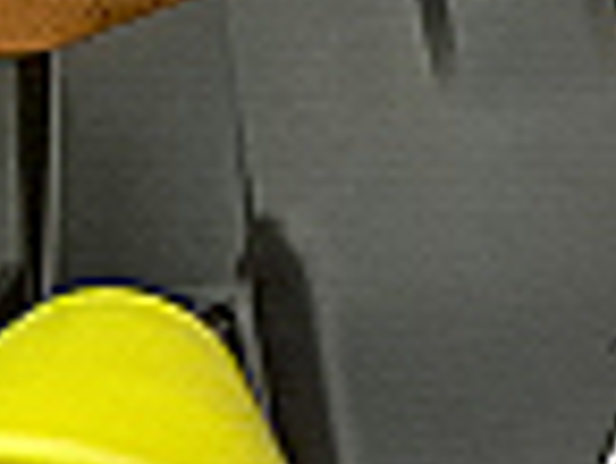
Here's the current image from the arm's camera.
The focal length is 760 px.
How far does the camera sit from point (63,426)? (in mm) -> Approximately 105 millimeters.
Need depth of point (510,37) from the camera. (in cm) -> Approximately 46.5 centimeters.
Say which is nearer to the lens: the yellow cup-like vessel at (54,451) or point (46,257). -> The yellow cup-like vessel at (54,451).
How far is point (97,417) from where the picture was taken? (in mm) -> Approximately 111 millimeters.
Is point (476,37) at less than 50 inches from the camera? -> Yes.
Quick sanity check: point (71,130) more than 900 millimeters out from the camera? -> No.
